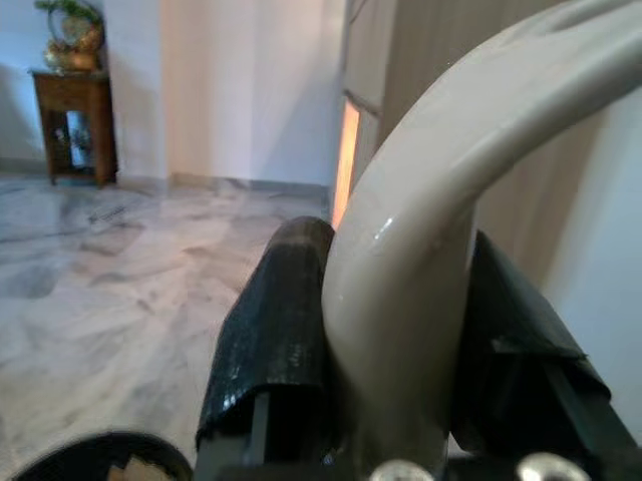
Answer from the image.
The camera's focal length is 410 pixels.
Input: how much further back is pixel (622,214) compared to pixel (407,439)
(A) 71.1 centimetres
(B) 13.7 centimetres
(C) 23.7 centimetres
(D) 41.1 centimetres
Output: A
Input: how much further back is pixel (603,217) compared to pixel (335,295)
(A) 114.0 centimetres
(B) 75.9 centimetres
Output: B
Input: how much further back is pixel (437,34) compared to pixel (229,455)
(A) 136.5 centimetres
(B) 71.8 centimetres
Output: B
Input: Give the depth of pixel (391,63) relative to the camera.
(A) 36.9 centimetres
(B) 174.8 centimetres
(C) 17.0 centimetres
(D) 80.3 centimetres
Output: D
Input: What's the spatial distance between pixel (229,455) and pixel (437,34)?
(A) 172.3 centimetres
(B) 122.1 centimetres
(C) 61.3 centimetres
(D) 86.5 centimetres
Output: D
Input: How far is pixel (335,295) to pixel (391,63)?
(A) 42.9 centimetres
(B) 83.4 centimetres
(C) 22.0 centimetres
Output: B
